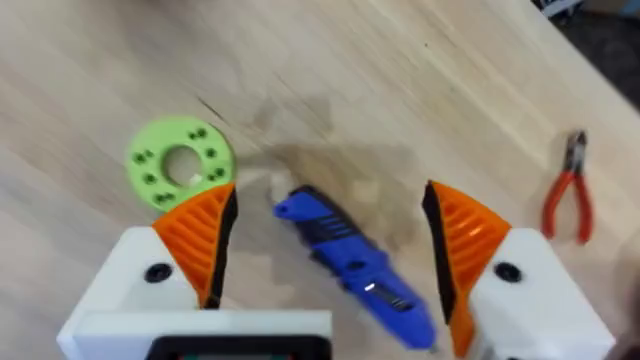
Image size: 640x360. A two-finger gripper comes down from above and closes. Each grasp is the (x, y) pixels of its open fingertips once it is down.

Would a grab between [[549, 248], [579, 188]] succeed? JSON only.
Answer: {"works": false, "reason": "finger_hits_object"}

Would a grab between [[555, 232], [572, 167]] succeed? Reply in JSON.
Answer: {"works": false, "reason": "too_narrow"}

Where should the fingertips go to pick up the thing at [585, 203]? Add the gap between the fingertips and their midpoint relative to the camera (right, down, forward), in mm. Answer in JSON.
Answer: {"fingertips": [[540, 186], [591, 189]], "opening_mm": 70, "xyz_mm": [282, 15, 427]}

